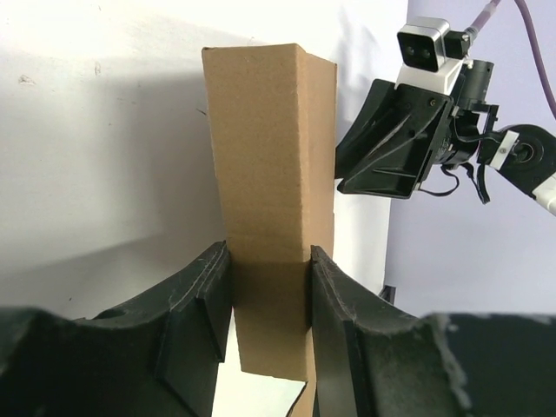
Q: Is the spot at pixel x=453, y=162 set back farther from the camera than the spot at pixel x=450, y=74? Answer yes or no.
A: yes
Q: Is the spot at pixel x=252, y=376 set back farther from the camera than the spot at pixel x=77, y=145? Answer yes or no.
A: yes
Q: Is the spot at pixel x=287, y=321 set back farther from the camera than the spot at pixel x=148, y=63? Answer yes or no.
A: no
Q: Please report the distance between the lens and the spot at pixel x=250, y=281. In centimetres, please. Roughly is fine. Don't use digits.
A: thirteen centimetres
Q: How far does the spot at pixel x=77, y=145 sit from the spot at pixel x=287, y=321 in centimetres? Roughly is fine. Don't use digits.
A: eleven centimetres
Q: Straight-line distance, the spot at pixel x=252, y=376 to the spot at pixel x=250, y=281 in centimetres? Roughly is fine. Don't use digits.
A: eighteen centimetres
